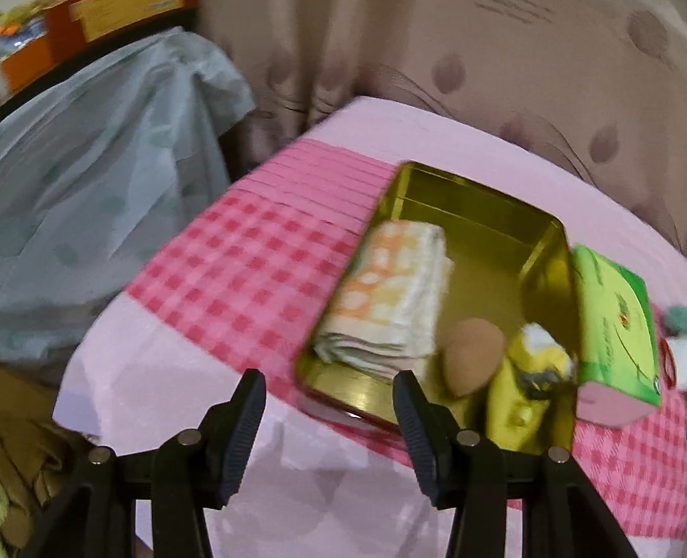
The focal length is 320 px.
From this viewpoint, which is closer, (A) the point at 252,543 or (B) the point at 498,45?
(A) the point at 252,543

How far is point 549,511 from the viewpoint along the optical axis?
0.046 metres

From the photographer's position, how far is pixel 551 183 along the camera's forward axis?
39.0cm

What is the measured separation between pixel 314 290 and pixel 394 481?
6.02 inches

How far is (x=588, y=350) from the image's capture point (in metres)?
0.162

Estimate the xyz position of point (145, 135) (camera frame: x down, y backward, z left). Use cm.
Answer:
(-30.2, -51.5, 40.4)

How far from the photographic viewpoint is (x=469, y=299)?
258 mm

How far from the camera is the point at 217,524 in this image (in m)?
0.138

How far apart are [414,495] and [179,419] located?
16.1 cm

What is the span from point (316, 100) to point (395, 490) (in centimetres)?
54.3

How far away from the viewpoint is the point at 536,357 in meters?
0.171

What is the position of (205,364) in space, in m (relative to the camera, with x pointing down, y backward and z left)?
(0.060, -0.203, 0.097)

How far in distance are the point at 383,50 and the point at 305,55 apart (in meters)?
0.138

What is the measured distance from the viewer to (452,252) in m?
0.286

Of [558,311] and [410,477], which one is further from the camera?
[558,311]

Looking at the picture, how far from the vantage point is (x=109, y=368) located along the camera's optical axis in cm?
19.1

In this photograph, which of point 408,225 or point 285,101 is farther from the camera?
point 285,101

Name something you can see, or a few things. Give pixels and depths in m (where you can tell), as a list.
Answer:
- green tissue pack (613, 327)
- grey plastic cover (64, 182): 0.409 m
- tan sponge (470, 355): 0.186 m
- folded orange-and-white towel (390, 301): 0.206 m
- yellow plush toy (529, 373): 0.171 m
- gold tin (483, 203): 0.287 m
